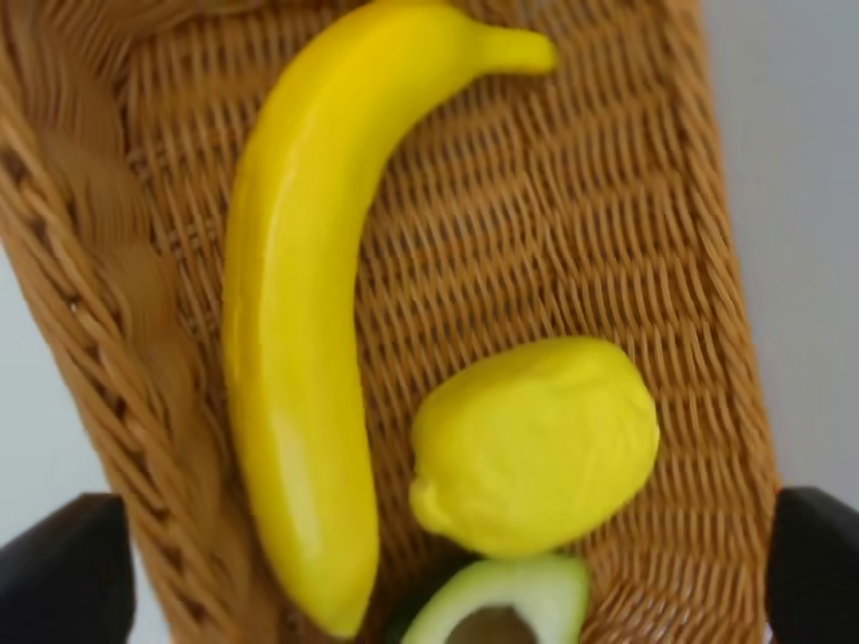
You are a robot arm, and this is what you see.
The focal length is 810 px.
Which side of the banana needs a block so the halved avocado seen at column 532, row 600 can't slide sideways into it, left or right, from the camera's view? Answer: Right
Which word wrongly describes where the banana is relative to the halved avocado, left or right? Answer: Right
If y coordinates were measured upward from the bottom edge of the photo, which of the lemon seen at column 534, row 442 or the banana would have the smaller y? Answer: The lemon
